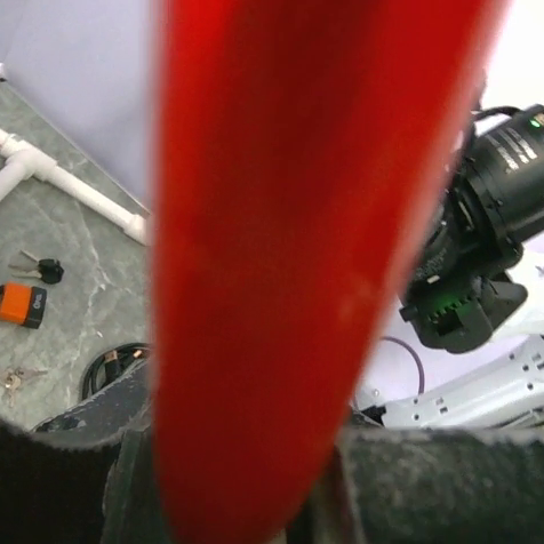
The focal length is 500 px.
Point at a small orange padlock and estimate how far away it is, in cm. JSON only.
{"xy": [21, 306], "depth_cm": 50.7}
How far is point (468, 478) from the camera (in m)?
0.03
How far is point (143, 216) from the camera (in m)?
0.78
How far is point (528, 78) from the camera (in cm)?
62.8
